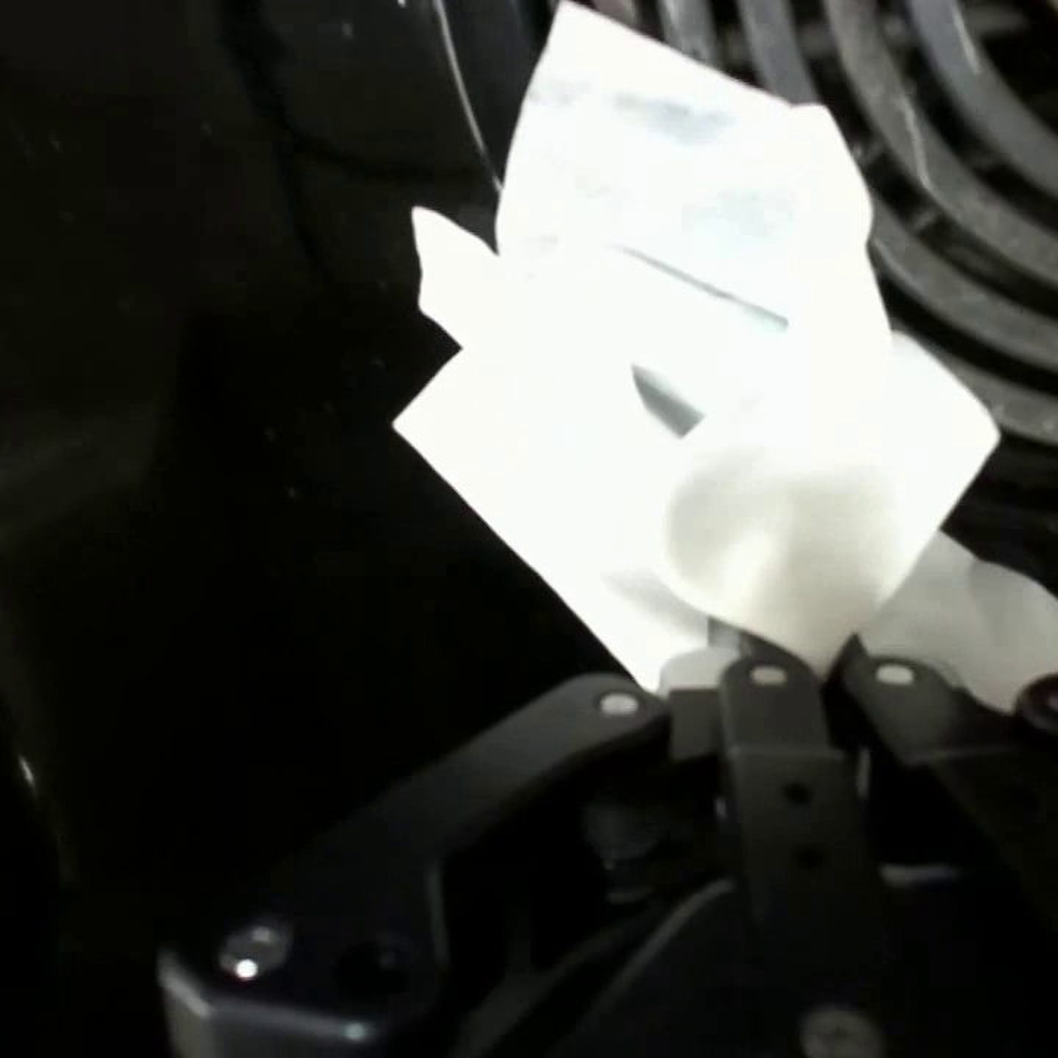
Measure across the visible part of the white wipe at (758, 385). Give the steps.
Actual size ≈ 6.1 cm
Endpoints: (550, 585), (873, 276)
Size in the image = sqrt((873 - 550)^2 + (585 - 276)^2) = 447 px
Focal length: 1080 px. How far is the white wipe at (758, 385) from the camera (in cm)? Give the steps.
Distance = focal length * actual size / size in the image = 1080 * 6.1 / 447 = 14.7 cm
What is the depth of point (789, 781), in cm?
9.9
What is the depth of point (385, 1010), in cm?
7.8
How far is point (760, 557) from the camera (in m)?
0.142
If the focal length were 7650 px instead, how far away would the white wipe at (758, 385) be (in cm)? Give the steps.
Distance = focal length * actual size / size in the image = 7650 * 6.1 / 447 = 104.4 cm
